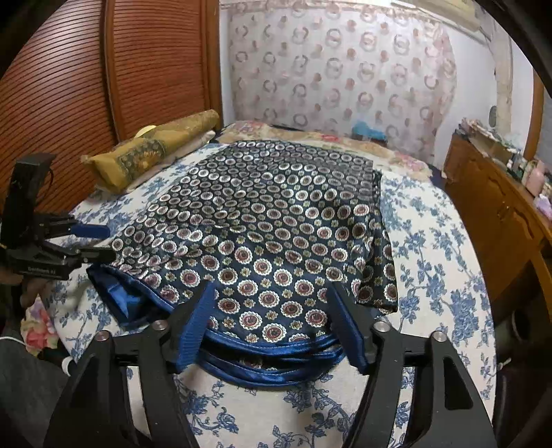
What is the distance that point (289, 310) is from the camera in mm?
156

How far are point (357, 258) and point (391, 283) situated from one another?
0.039 m

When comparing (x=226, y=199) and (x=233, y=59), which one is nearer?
(x=226, y=199)

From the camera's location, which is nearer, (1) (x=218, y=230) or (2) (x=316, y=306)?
(2) (x=316, y=306)

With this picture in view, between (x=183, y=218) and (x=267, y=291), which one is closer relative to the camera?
(x=267, y=291)

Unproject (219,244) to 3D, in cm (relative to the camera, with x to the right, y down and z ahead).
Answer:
(-4.9, 1.5, 20.2)

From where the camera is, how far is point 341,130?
1852 millimetres

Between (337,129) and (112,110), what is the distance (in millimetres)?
1886

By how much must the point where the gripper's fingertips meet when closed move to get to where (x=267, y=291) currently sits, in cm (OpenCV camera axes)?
(-0.3, 1.5, 4.0)

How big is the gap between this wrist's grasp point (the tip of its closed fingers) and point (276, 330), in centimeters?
4.1

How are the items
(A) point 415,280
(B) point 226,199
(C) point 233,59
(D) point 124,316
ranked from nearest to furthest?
1. (D) point 124,316
2. (A) point 415,280
3. (B) point 226,199
4. (C) point 233,59

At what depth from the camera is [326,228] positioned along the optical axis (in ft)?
0.706

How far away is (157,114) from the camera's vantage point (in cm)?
88.5

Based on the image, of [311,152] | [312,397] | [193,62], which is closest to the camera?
[312,397]

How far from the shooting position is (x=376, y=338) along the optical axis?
0.220 ft

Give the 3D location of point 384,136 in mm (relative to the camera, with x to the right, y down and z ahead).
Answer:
(1054, -843, 1625)

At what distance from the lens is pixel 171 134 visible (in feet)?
1.214

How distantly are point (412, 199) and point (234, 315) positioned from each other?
0.316m

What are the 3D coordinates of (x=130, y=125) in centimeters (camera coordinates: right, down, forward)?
(-66.0, -48.4, 75.8)

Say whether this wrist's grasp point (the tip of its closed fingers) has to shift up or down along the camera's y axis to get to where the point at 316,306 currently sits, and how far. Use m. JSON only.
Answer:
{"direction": "down", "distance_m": 0.025}

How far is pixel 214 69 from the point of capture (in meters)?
1.141

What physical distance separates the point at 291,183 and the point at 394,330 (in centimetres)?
23.0

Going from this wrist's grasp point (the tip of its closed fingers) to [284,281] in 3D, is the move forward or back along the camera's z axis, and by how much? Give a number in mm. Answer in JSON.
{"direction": "forward", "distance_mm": 46}

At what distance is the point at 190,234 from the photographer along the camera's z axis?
0.215 metres

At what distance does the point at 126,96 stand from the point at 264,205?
96.5 centimetres

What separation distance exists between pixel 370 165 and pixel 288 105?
195.8 centimetres

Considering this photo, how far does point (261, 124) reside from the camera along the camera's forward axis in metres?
1.408
